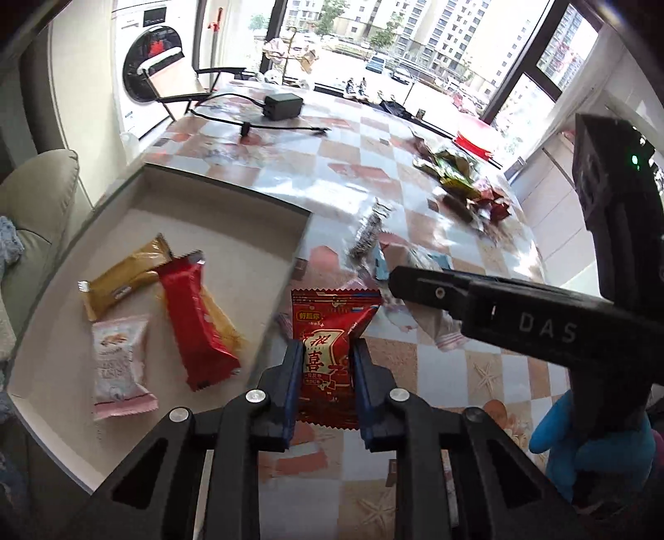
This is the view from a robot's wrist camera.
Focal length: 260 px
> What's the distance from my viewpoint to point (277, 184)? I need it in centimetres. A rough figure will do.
About 29 cm from the camera.
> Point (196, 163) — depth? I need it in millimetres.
Its depth is about 273 mm.
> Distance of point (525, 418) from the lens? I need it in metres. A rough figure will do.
0.21 m from the camera.
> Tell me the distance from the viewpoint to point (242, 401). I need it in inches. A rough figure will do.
It's 3 in away.
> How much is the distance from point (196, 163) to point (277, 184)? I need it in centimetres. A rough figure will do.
About 12 cm, straight-line.
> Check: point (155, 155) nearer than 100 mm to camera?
no
